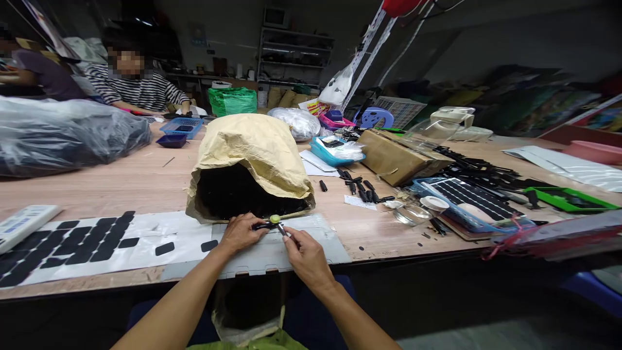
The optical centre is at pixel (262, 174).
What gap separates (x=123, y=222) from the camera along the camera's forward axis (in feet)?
1.366

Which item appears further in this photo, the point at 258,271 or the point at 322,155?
the point at 322,155

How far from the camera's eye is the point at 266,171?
0.406 m

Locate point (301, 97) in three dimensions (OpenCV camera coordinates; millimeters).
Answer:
(727, -1891, 2802)

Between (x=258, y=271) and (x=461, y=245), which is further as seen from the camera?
(x=461, y=245)

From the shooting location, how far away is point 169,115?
1.076m

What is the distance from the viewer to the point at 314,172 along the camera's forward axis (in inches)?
27.77

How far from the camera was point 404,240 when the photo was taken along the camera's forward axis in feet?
1.463

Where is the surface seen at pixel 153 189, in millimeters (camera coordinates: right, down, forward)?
(-370, 71, 514)

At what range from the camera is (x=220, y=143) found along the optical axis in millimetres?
338

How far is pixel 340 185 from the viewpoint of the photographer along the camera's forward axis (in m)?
0.632

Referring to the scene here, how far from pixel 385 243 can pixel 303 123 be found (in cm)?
78.2

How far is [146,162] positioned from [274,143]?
1.900 ft

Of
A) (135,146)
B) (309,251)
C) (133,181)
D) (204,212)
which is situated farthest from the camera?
(135,146)

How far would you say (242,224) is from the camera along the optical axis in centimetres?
37.0

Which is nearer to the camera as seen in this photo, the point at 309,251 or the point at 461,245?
the point at 309,251

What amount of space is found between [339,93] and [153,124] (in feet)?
4.241

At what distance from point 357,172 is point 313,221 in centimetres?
44.8

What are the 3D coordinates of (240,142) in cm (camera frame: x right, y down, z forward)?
(-5.3, -10.2, 37.2)

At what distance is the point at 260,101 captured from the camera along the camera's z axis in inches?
149.64

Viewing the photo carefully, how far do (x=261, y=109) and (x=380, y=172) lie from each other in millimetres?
3967

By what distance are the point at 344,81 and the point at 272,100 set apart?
9.796 ft

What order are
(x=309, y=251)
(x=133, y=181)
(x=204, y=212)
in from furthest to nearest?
(x=133, y=181) → (x=204, y=212) → (x=309, y=251)
